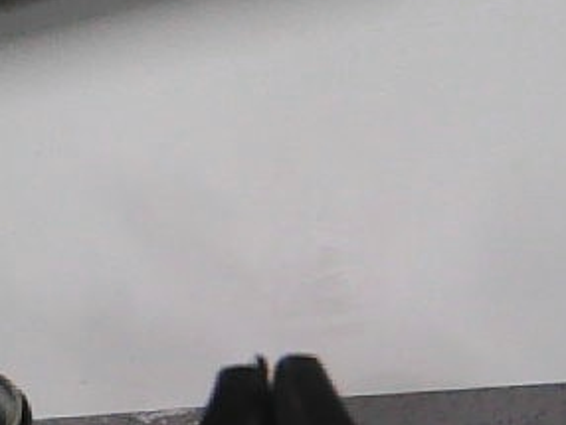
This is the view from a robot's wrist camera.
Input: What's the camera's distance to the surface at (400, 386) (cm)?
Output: Around 58.8 cm.
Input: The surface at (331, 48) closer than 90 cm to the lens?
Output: yes
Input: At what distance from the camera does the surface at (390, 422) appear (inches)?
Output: Estimated at 21.8 in.
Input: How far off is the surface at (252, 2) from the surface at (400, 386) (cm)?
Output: 24.5 cm
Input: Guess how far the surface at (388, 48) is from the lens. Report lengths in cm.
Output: About 50.0 cm from the camera.
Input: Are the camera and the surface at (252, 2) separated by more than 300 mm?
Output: yes
